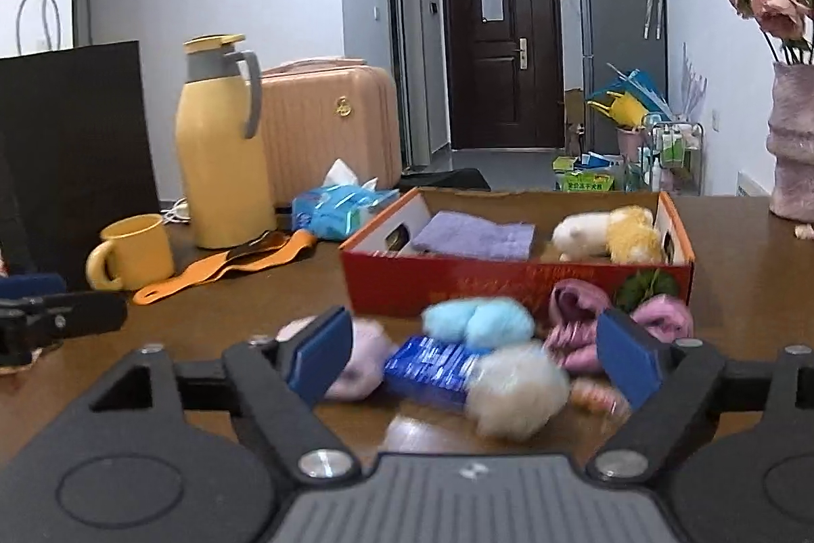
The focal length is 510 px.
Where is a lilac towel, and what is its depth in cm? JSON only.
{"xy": [454, 233], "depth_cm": 61.3}
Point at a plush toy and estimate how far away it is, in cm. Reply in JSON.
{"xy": [488, 324], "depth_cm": 37.9}
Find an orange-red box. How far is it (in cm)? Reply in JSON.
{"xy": [390, 278], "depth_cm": 46.7}
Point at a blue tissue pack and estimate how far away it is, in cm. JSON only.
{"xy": [427, 370], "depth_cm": 35.2}
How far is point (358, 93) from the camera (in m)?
0.757
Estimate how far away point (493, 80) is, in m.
4.989
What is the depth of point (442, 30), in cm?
491.4
